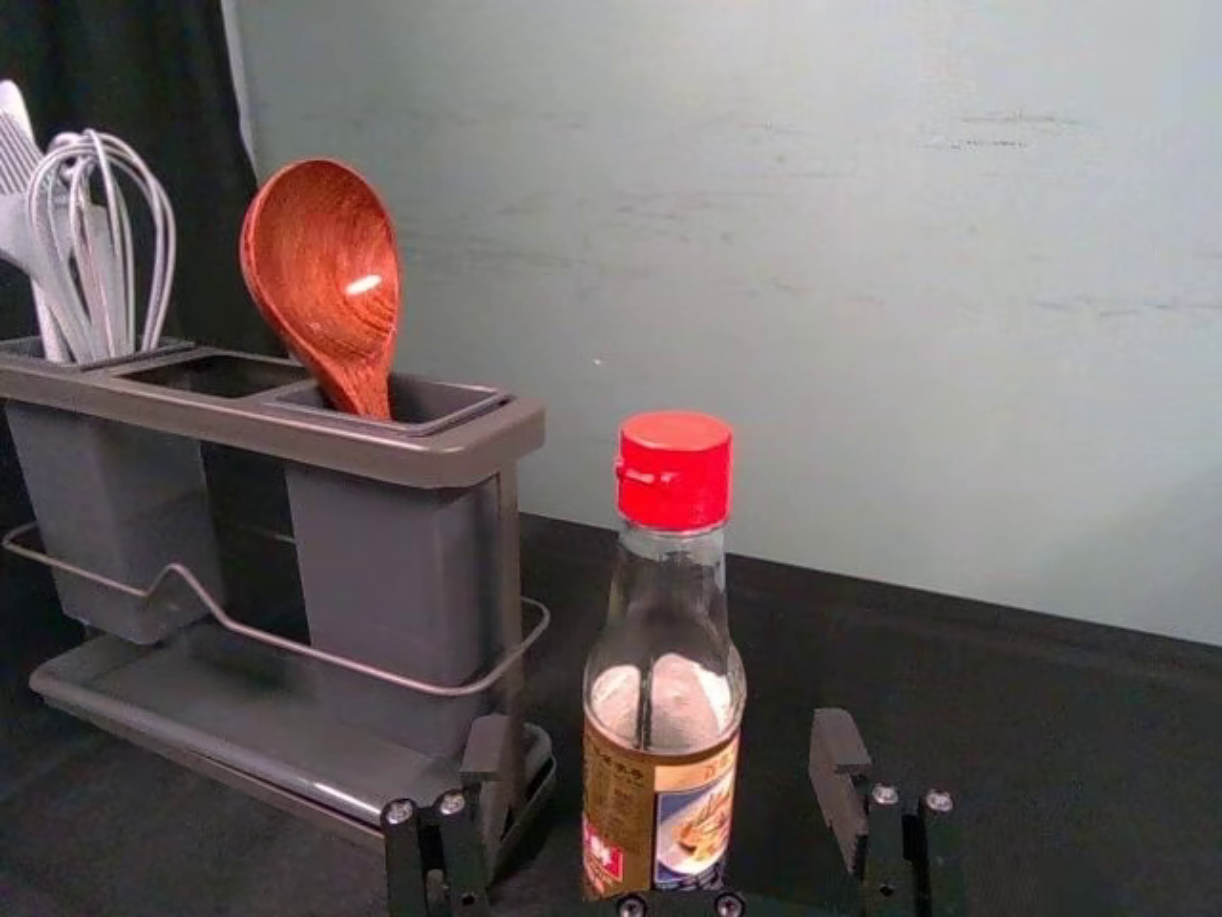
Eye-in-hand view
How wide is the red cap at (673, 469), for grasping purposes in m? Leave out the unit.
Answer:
0.028
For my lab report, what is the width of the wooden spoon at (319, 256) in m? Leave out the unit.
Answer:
0.051
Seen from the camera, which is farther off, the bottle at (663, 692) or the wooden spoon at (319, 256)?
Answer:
wooden spoon
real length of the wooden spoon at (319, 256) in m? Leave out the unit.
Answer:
0.073
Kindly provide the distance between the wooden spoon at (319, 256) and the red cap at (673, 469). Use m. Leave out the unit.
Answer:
0.156
